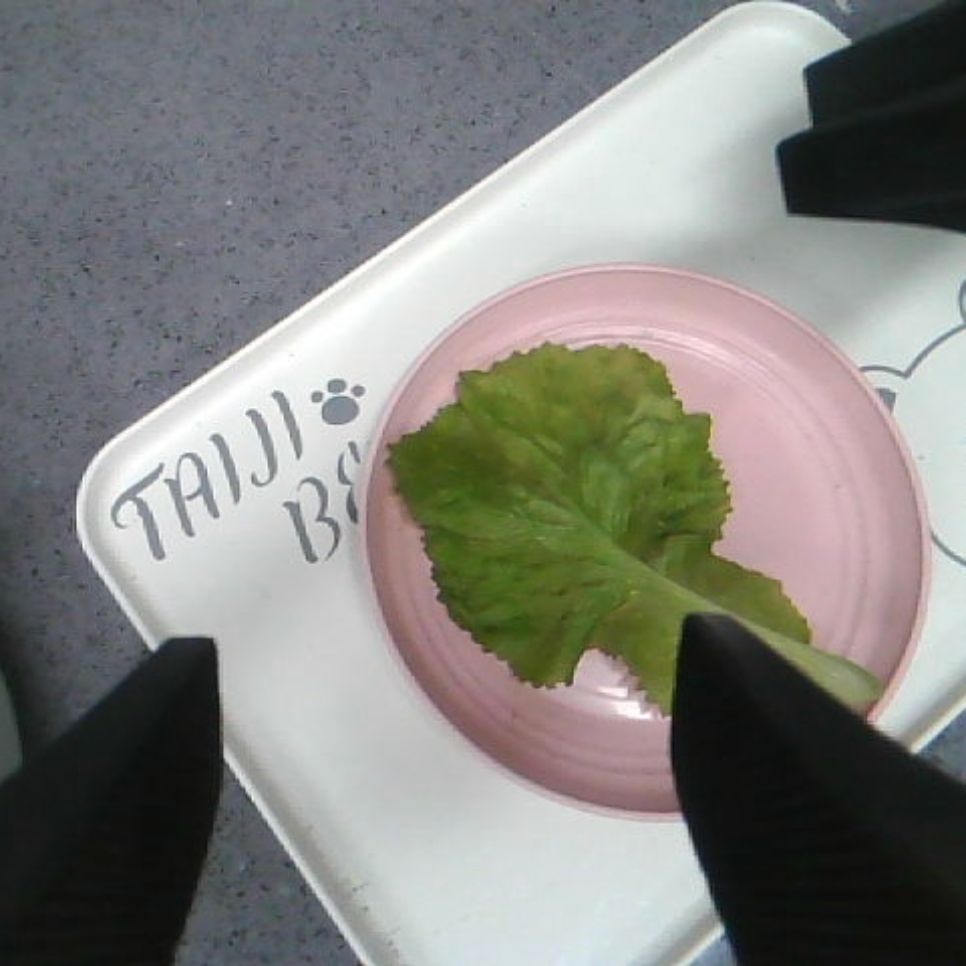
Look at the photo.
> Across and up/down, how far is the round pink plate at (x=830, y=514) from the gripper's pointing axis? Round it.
15 cm right; 9 cm down.
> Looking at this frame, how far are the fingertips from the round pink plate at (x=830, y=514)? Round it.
Approximately 29 cm.
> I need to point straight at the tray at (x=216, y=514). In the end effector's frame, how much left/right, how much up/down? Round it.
8 cm left; 9 cm down.
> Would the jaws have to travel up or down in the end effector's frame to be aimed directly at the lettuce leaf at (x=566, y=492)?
Down.
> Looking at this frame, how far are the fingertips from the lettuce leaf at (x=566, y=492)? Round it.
Approximately 24 cm.
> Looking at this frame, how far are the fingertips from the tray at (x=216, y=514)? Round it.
Approximately 27 cm.
